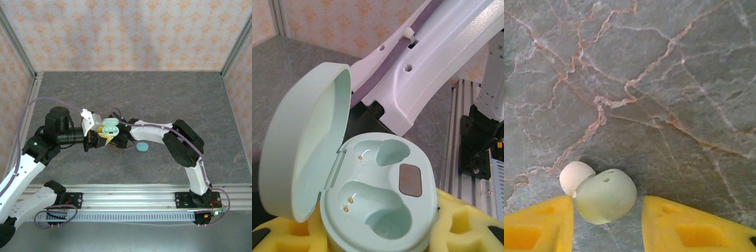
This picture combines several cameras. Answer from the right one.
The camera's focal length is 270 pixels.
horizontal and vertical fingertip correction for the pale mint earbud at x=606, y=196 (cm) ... left: 0.1, then up: 1.0
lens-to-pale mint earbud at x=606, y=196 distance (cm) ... 8.5
